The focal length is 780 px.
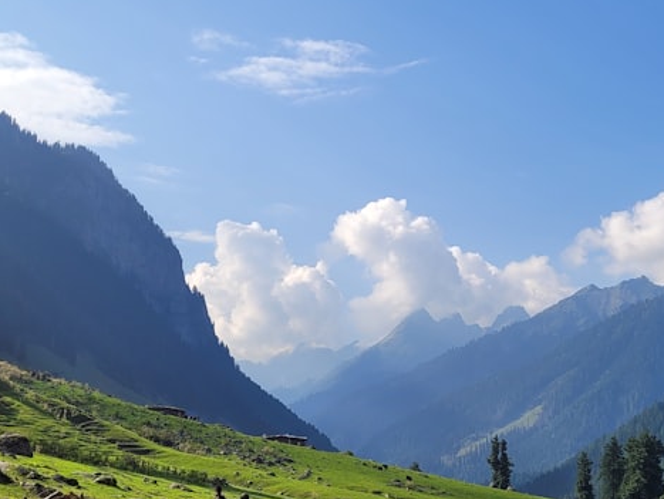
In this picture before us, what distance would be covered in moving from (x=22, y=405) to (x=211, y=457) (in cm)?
1738

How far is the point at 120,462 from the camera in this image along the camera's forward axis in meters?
49.6

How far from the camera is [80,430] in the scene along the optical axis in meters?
59.3

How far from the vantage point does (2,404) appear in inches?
2168

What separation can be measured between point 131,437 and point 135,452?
6.73 meters

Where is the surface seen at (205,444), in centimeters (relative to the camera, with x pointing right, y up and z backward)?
(-1266, -1978, -7778)

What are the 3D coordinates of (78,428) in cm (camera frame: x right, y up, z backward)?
(-1947, -1397, -5989)

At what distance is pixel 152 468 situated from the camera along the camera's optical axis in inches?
2021

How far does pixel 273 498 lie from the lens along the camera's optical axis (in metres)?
53.3

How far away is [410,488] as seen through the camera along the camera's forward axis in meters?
76.8

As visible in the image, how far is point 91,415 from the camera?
71.5 m

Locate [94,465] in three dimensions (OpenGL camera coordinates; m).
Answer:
(-13.98, -12.87, -45.71)

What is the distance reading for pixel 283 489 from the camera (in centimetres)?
5978

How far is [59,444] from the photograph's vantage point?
48.9m
